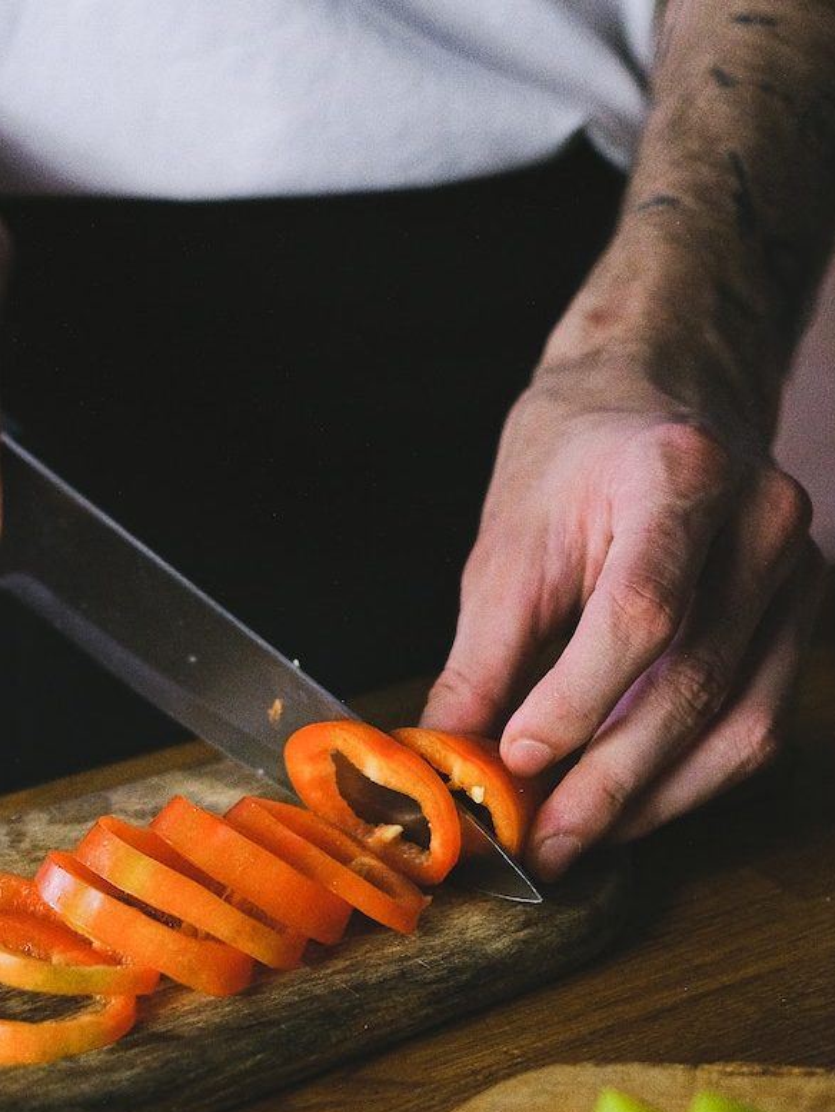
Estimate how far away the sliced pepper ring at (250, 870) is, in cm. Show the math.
Edges: (160, 811), (343, 934)
Real size ≈ 5.4 cm
Apparent size = √((343 - 160)² + (934 - 811)²) = 220 px
Focal length ≈ 4560 px
Depth = focal length × real size / apparent size = 4560 × 5.4 / 220 = 111.9 cm
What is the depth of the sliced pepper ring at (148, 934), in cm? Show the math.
Edges: (36, 875), (240, 992)
Real size ≈ 5.7 cm
Apparent size = √((240 - 36)² + (992 - 875)²) = 235 px
Depth = focal length × real size / apparent size = 4560 × 5.7 / 235 = 110.6 cm
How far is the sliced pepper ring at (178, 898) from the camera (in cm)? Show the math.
Edges: (90, 830), (291, 967)
Real size ≈ 5.9 cm
Apparent size = √((291 - 90)² + (967 - 830)²) = 243 px
Depth = focal length × real size / apparent size = 4560 × 5.9 / 243 = 110.7 cm
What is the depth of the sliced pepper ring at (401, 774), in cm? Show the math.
Edges: (290, 736), (461, 854)
Real size ≈ 5.3 cm
Apparent size = √((461 - 290)² + (854 - 736)²) = 208 px
Depth = focal length × real size / apparent size = 4560 × 5.3 / 208 = 116.2 cm
